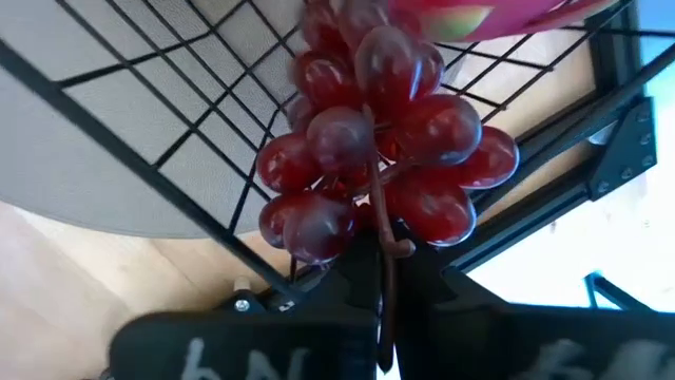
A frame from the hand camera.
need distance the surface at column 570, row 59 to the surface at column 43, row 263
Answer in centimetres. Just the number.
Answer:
36.8
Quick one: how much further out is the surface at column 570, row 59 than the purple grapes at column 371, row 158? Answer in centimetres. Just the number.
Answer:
13.9
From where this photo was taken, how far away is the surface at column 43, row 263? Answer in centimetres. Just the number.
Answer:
20.2
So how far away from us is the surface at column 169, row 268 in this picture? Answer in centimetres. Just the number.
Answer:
22.0
